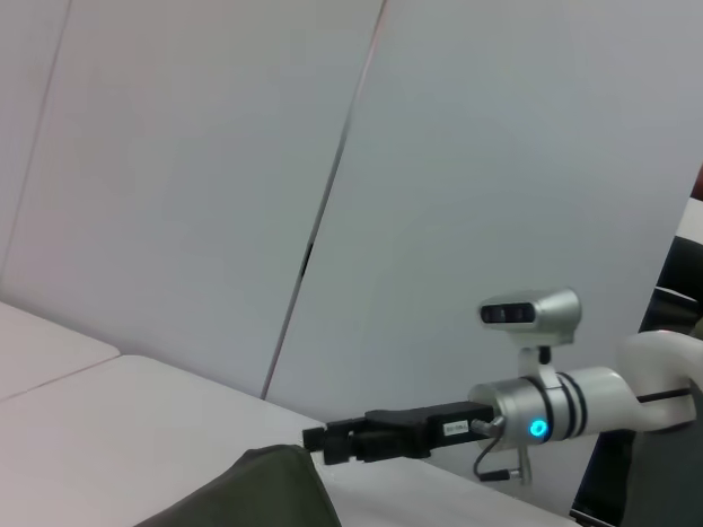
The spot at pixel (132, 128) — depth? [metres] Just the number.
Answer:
0.835
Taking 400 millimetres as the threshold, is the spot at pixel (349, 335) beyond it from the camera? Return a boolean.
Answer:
True
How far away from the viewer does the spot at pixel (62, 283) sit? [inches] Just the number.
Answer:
34.3
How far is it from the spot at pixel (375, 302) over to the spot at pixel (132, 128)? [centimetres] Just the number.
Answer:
36.1
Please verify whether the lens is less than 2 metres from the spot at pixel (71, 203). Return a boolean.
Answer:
True
